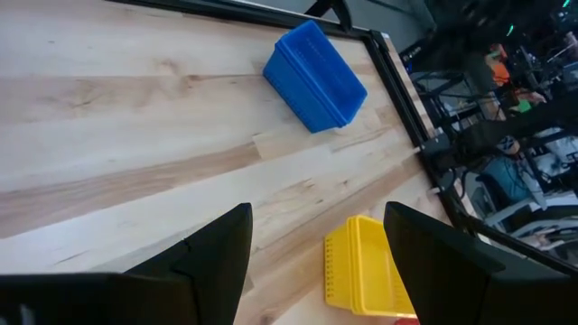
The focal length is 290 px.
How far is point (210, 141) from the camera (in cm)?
34.4
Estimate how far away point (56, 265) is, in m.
0.22
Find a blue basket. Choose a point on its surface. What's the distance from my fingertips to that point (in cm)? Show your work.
Where the fingertips would meet: pixel (318, 216), depth ≈ 11.0 cm
Blue basket: pixel (320, 100), depth ≈ 41.0 cm
Forward = object depth − fingertip depth = 41.0 − 11.0 = 30.0 cm
Right of the fingertips ≈ 3.0 cm
Down from the fingertips ≈ -11.0 cm
Distance = √(forward² + right² + down²) = √(30.0² + 3.0² + (-11.0)²) = 32.1 cm
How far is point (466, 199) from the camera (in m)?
0.77
